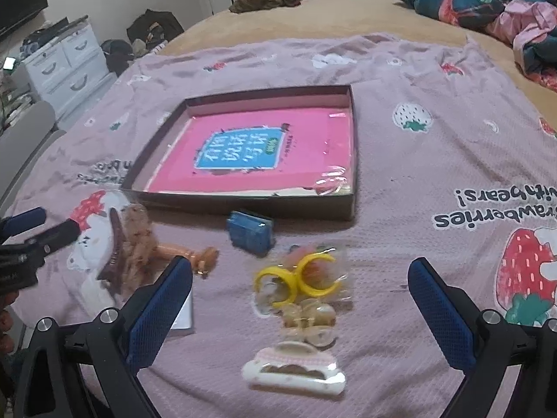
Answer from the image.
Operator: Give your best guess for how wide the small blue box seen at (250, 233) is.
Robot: ~4.9 centimeters.
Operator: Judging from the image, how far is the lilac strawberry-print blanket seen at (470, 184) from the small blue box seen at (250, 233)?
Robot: ~25.6 centimeters.
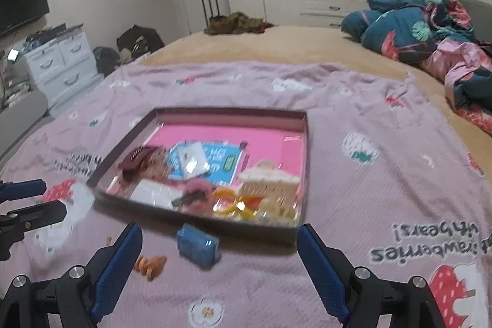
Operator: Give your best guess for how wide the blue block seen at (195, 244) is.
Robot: ~4.9 centimeters.
